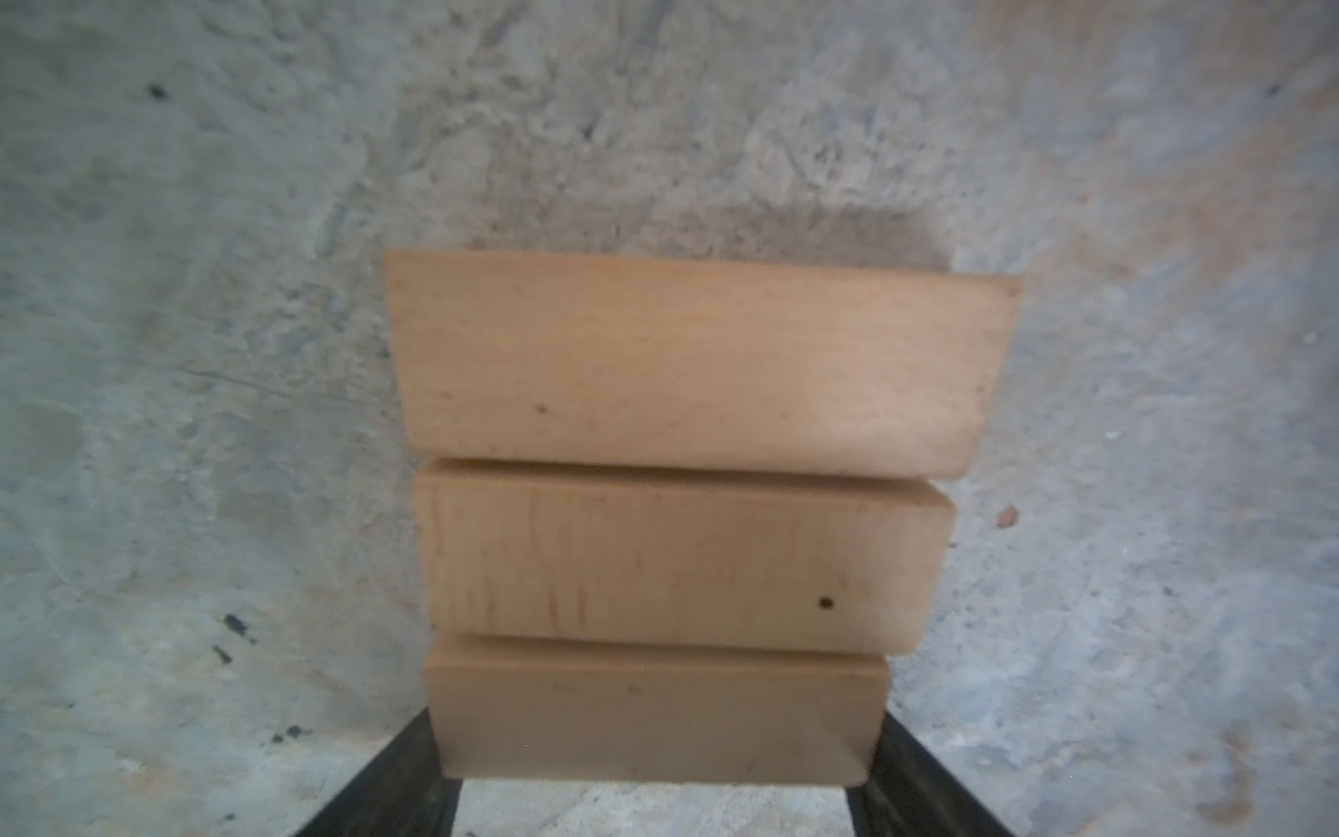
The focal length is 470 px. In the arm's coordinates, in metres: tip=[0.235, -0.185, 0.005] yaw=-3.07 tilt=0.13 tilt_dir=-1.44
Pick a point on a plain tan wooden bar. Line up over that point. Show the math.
Plain tan wooden bar: at (537, 707)
Spot straight below the gripper: (641, 717)
Gap right in the image ≈ -0.017 m
Gap up in the image ≈ 0.017 m
Image right, in the arm's axes = (cos(yaw), sin(yaw)) = (cos(-3.07), sin(-3.07)) = (-0.997, -0.072)
Image up, in the arm's axes = (-sin(yaw), cos(yaw)) = (0.072, -0.997)
Move = gap right * image right + gap up * image up = -0.017 * (-0.997, -0.072) + 0.017 * (0.072, -0.997) = (0.018, -0.016) m
Target = tip + move = (0.235, -0.185) + (0.018, -0.016) = (0.253, -0.201) m
Distance to move = sqrt(0.018^2 + (-0.016)^2) = 0.024 m
Lined up to begin with (within 0.02 m)? 0.024 >= 0.02, so no
